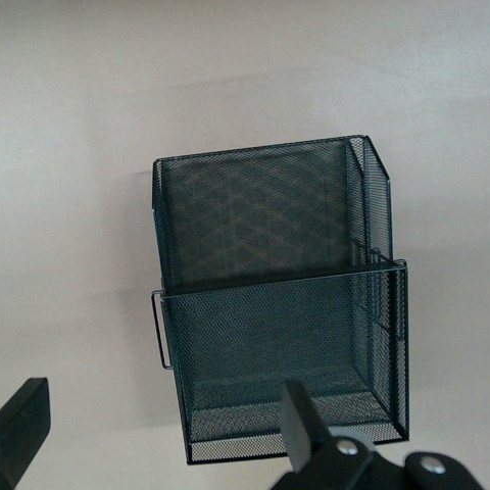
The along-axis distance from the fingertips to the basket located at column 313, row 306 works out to 37.8 cm.
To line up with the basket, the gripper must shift right.
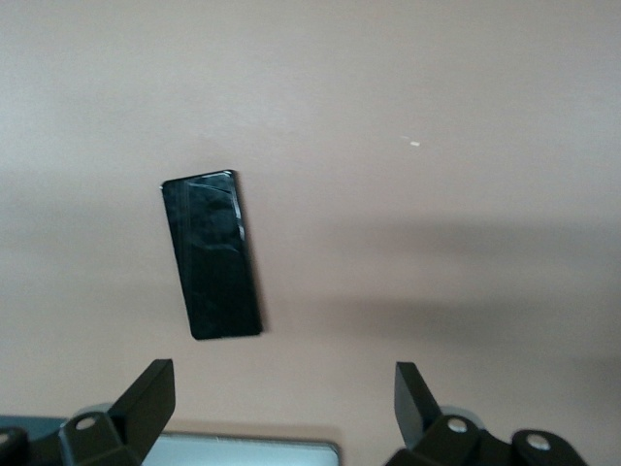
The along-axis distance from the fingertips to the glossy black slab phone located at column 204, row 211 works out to 19.6 cm.
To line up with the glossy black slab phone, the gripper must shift left.
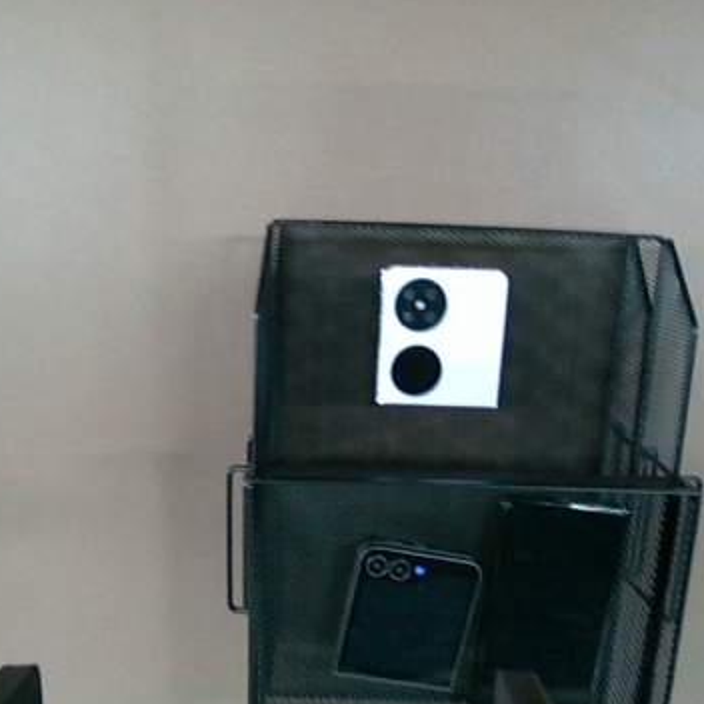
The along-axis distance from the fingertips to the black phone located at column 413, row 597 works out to 27.1 cm.
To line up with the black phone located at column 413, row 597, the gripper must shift right.
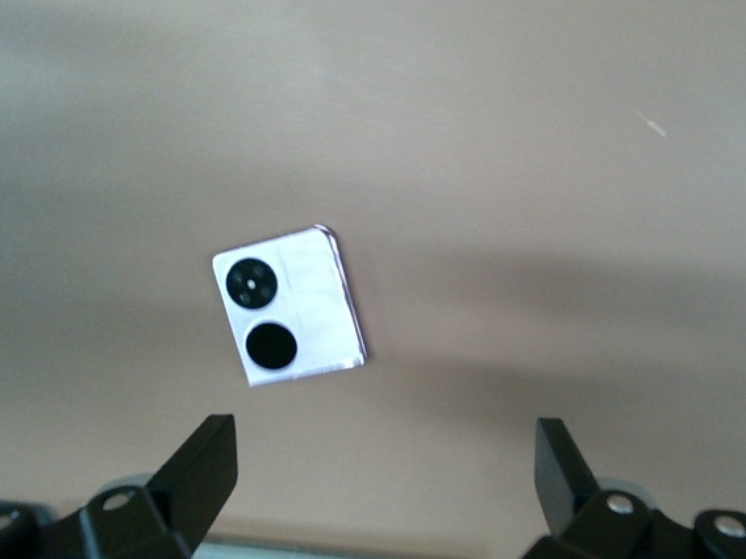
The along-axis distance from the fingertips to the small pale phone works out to 14.2 cm.
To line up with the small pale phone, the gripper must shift left.
